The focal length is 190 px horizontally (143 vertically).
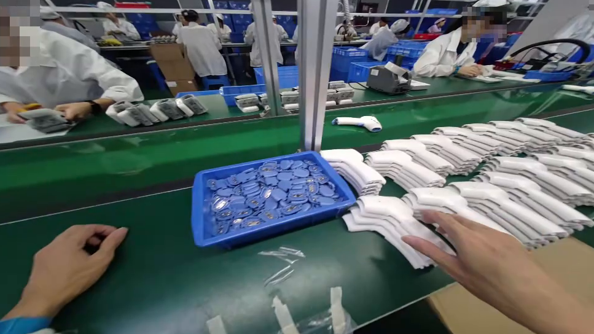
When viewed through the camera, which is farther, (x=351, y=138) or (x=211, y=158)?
(x=211, y=158)

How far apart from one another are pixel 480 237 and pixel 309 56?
0.355 meters

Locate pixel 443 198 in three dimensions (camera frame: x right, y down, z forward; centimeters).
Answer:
(24.9, 7.0, 31.7)

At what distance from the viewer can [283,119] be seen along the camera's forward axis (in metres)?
0.737

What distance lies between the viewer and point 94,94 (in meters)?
0.901

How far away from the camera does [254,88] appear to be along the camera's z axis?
2.791 ft

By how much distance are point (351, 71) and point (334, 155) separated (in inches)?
94.57

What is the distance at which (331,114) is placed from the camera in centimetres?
98.4

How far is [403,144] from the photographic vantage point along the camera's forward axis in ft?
1.460

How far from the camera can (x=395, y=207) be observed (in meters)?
0.320

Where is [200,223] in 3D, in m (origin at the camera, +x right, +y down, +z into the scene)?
(-0.137, 0.107, 0.288)

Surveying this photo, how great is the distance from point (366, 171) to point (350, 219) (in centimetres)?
12.5

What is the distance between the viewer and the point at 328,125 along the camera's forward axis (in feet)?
2.250

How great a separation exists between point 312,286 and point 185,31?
3760 mm

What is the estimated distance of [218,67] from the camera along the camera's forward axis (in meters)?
2.883

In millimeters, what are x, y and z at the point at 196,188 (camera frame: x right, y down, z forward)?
(-174, 49, 345)

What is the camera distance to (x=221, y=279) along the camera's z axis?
29.2cm

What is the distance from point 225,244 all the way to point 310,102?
35.1cm

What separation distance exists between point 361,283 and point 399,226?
0.400ft
